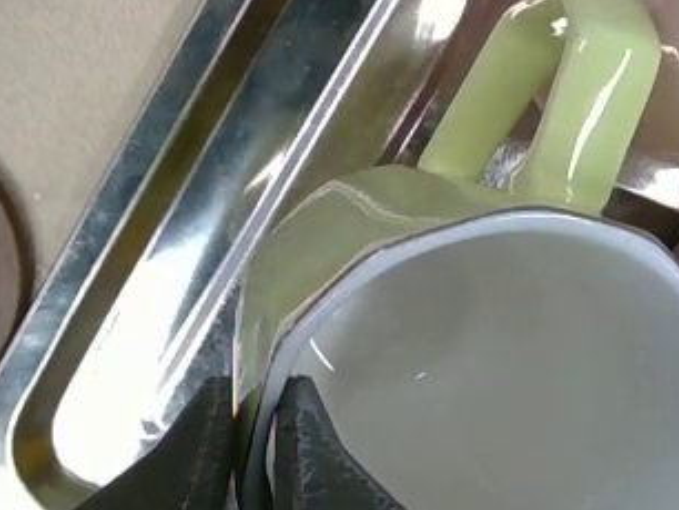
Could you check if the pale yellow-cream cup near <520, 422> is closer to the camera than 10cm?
no
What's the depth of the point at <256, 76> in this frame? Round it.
The distance between the lens and the point at <256, 76> is 24cm.
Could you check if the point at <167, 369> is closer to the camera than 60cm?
yes
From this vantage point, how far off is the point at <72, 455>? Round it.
The photo places the point at <72, 455> at a depth of 25cm.
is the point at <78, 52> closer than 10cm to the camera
no
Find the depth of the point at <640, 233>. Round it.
Seen from the camera, the point at <640, 233> lies at a depth of 13cm.
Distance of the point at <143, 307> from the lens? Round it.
The camera sees the point at <143, 307> at a depth of 25cm.
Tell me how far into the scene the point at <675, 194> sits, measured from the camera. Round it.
In this image, the depth of the point at <675, 194> is roughly 16cm.
